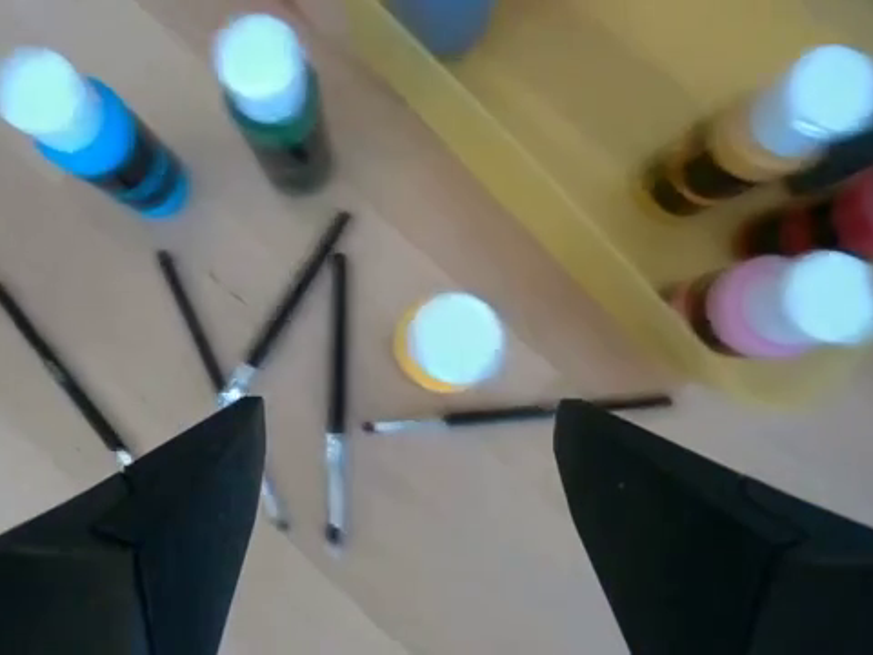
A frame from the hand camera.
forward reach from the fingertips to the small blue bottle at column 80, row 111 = 105 millimeters
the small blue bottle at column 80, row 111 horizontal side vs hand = left
